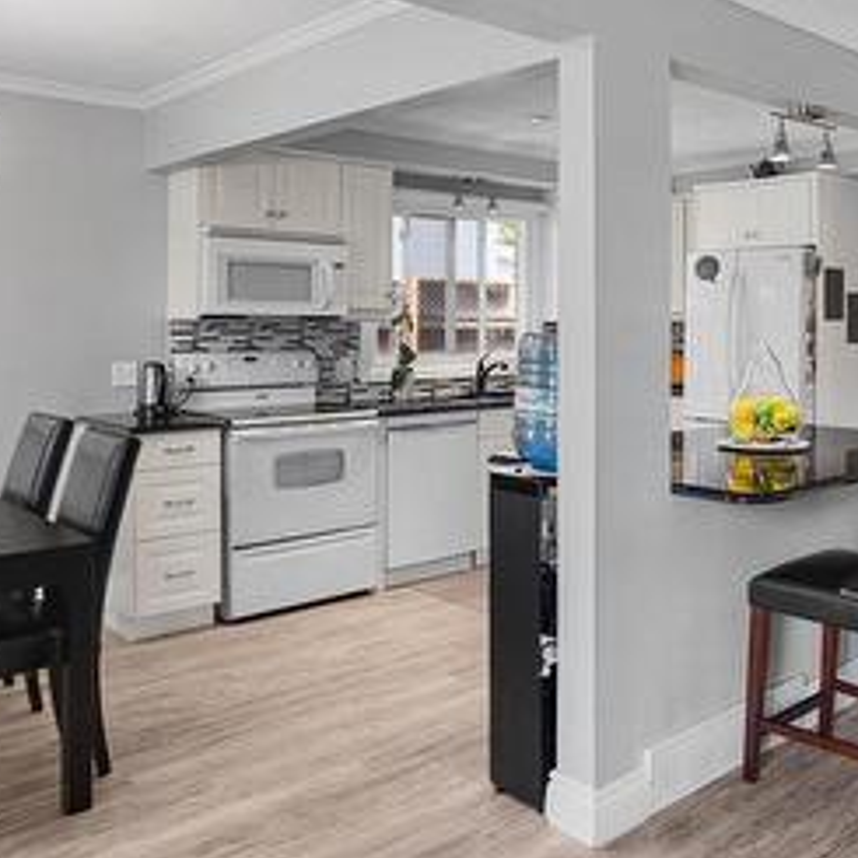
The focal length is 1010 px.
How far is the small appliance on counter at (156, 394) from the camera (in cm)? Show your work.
Endpoints: (150, 359), (158, 428)
Physical span ≈ 31.3 cm
Apparent span = √((158 − 150)² + (428 − 359)²) = 69 px
Depth = focal length × physical span ÷ apparent span = 1010 × 31.3 ÷ 69 = 458.2 cm
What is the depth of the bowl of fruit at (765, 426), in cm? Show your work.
Endpoints: (727, 423), (805, 423)
Physical span ≈ 25.4 cm
Apparent span = 805 − 727 = 78 px
Depth = focal length × physical span ÷ apparent span = 1010 × 25.4 ÷ 78 = 328.9 cm
